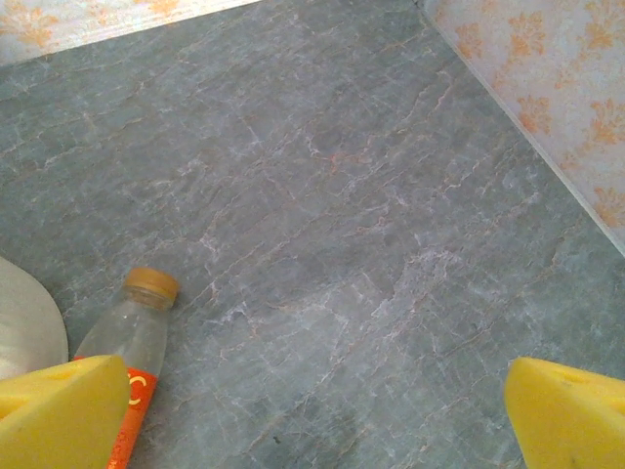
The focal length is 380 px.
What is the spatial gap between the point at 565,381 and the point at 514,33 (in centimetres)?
49.4

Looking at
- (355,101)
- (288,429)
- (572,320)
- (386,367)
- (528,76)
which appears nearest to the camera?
(288,429)

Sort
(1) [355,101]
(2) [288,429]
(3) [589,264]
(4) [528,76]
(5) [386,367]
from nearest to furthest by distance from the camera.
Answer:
(2) [288,429], (5) [386,367], (3) [589,264], (1) [355,101], (4) [528,76]

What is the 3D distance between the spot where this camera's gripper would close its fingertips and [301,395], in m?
0.225

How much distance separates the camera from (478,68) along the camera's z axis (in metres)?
0.523

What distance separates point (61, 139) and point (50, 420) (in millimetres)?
408

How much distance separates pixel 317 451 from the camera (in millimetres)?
282

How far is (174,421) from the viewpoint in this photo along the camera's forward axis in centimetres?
28.6

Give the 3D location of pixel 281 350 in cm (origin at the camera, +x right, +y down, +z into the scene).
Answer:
(-2.8, 9.7, 31.1)

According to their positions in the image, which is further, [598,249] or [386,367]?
[598,249]

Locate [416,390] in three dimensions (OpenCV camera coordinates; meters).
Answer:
(0.080, 0.127, 0.303)

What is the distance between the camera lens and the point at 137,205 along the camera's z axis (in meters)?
0.361

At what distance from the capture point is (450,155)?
1.313ft

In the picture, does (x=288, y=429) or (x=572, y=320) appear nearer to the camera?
(x=288, y=429)

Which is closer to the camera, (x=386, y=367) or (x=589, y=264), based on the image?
(x=386, y=367)

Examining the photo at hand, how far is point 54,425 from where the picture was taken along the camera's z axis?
0.068m

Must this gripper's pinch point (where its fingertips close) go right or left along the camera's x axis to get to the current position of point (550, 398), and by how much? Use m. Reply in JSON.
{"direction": "right", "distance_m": 0.048}

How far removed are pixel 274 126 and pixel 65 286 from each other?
0.812 feet

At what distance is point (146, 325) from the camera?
0.279 metres

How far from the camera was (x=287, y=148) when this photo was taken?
395 millimetres

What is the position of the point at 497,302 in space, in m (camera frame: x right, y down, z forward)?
(0.160, 0.063, 0.336)

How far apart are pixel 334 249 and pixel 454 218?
0.402 ft

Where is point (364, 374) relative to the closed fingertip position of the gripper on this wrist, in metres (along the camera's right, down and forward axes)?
(0.038, 0.080, 0.213)

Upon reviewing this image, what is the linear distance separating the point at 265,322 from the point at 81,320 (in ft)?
0.499

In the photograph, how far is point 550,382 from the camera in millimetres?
78

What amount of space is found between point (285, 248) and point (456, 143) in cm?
21.7

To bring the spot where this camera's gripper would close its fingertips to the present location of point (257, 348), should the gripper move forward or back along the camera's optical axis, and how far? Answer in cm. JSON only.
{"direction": "forward", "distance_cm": 21.8}
